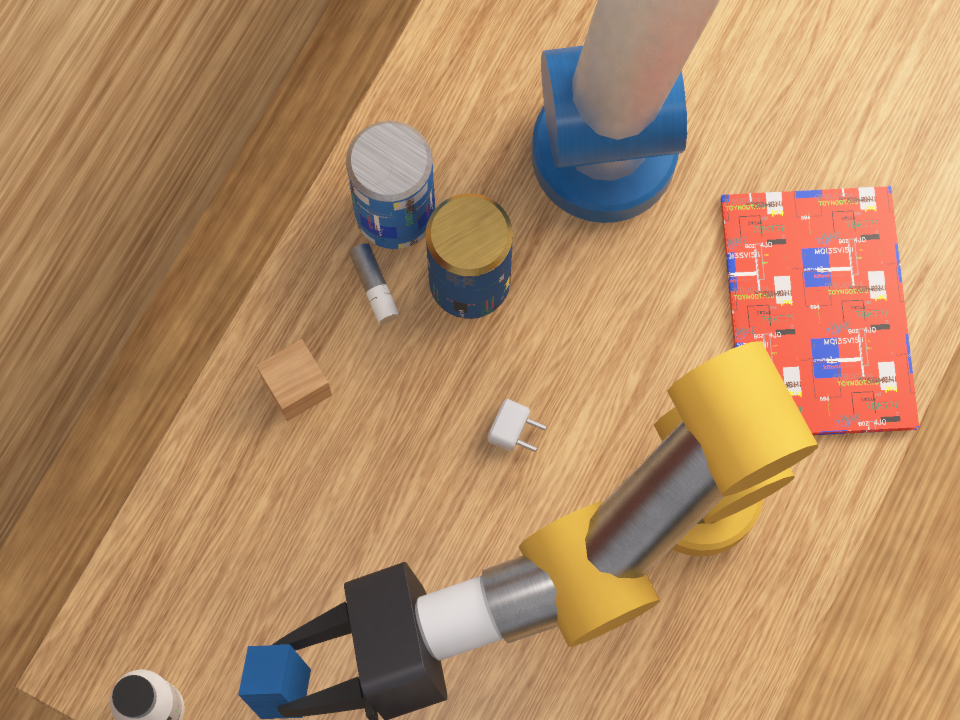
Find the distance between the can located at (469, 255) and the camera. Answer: 149cm
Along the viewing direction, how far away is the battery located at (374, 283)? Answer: 160cm
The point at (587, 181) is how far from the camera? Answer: 160cm
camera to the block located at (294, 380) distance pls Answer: 155cm
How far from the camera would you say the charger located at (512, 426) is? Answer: 156cm
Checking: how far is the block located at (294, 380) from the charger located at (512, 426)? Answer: 17cm
